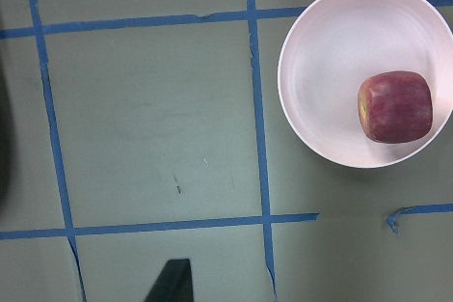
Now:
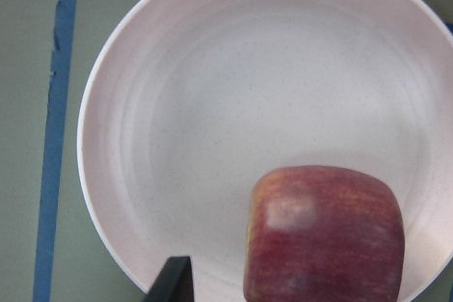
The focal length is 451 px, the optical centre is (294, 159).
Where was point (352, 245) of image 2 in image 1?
[408, 92]
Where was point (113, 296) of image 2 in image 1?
[297, 171]
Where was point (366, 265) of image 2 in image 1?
[416, 99]
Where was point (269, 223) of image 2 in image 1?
[373, 94]
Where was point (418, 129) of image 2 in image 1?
[425, 50]
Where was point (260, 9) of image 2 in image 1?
[341, 14]
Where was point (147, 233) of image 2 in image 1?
[311, 130]
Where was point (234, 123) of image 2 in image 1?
[339, 69]
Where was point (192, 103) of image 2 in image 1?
[318, 65]
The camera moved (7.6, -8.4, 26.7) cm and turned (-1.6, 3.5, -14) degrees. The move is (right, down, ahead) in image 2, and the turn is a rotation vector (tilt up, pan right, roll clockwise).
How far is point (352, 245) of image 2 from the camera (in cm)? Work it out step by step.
In image 1: (408, 92)
Lens distortion: small
Without the rotation = (408, 92) rotated by (1.6, -3.5, 14) degrees = (394, 106)
Parallax in y = 106 − 245 = -139 px
Pixels from centre = 106 − 159 = -53 px
Depth = (focal length × move down − pixels from centre × move ahead) ÷ parallax = (451 × (-8.4) − (-53) × 26.7) ÷ (-139) = (-3788.4 − (-1415.1)) ÷ (-139) = -2373.3 ÷ (-139) = 17.1 cm
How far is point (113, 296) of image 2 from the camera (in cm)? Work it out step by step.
In image 1: (297, 171)
Lens distortion: small
Without the rotation = (297, 171) rotated by (1.6, -3.5, 14) degrees = (268, 156)
Parallax in x = 268 − 113 = 155 px
Pixels from centre = 268 − 294 = -26 px
Depth = (focal length × move right − pixels from centre × move ahead) ÷ parallax = (451 × 7.6 − (-26) × 26.7) ÷ 155 = (3427.6 − (-694.2)) ÷ 155 = 4121.8 ÷ 155 = 26.6 cm
